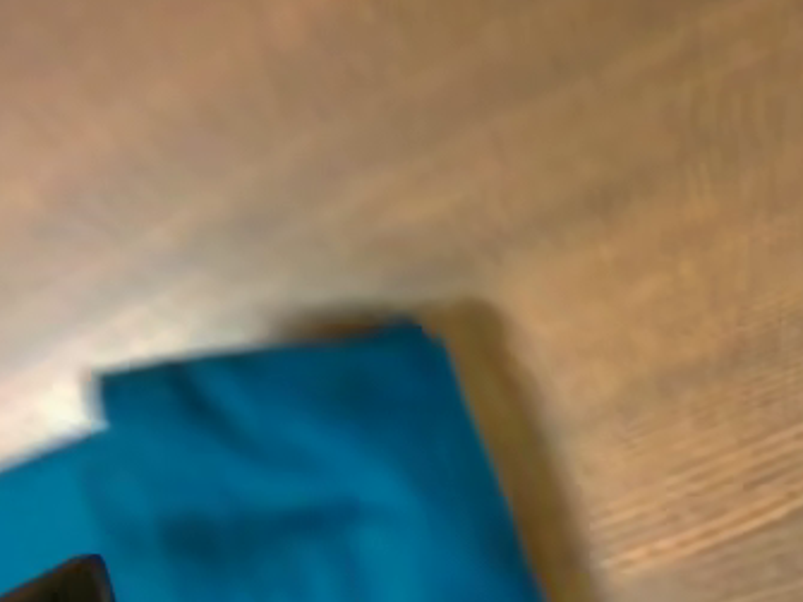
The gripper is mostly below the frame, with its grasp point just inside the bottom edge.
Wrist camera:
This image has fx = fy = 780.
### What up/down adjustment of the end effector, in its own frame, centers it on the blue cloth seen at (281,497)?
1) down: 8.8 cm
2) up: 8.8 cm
1) down: 8.8 cm

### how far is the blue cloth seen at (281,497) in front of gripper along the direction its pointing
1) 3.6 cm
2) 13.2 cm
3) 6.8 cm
2) 13.2 cm

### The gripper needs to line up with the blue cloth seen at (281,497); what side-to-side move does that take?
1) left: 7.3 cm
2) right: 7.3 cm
1) left: 7.3 cm

